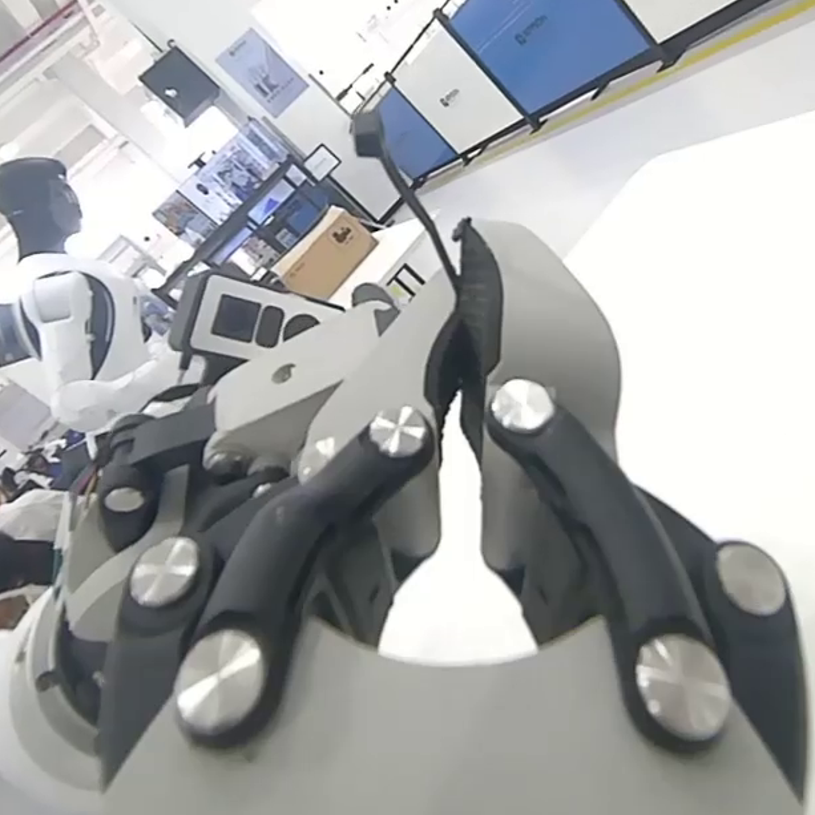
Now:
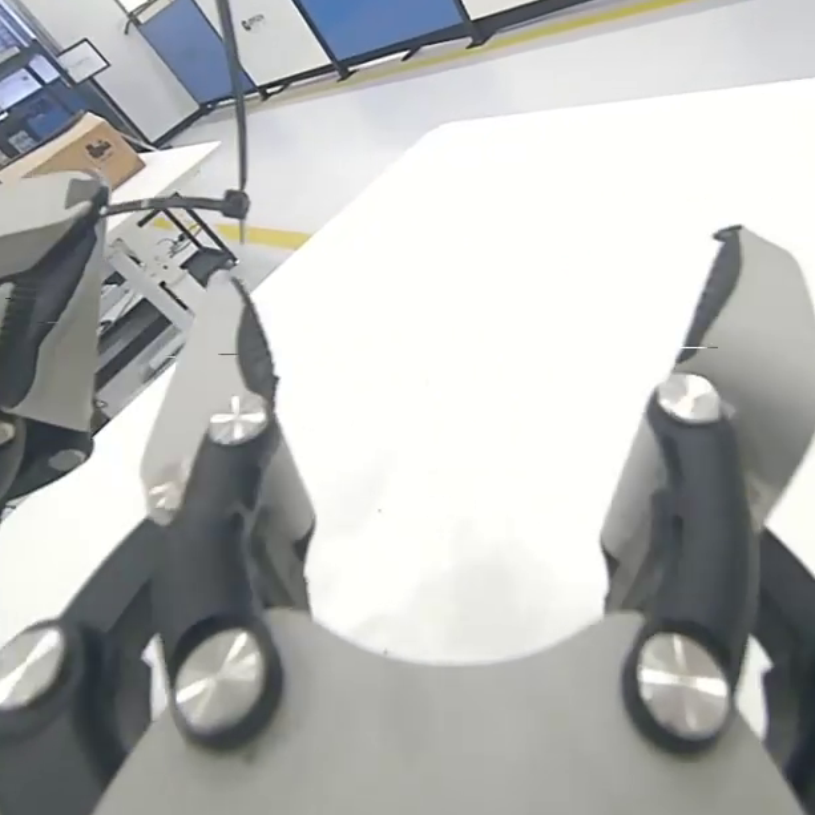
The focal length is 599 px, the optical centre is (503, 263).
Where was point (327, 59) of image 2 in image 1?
[519, 115]
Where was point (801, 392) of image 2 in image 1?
moved
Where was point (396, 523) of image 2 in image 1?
hidden
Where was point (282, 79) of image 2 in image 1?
[480, 142]
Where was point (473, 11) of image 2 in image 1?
[659, 34]
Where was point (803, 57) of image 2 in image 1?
out of view
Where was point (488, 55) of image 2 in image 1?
[685, 72]
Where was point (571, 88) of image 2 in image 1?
[776, 89]
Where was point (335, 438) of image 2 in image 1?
hidden
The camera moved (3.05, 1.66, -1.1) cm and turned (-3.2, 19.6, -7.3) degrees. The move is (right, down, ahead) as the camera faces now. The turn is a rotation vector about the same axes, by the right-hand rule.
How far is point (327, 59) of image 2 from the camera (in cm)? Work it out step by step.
Same point in image 1: (519, 115)
Lens distortion: small
Without the rotation = (519, 115) rotated by (3.2, -19.6, 7.3) degrees = (329, 61)
Parallax in x = 329 - 327 = 2 px, too small to triangulate
Estimated depth ≈ 390.2 cm
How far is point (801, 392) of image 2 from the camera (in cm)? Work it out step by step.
Same point in image 1: it moved, so can't triangulate
Estimated depth ≈ 8.6 cm
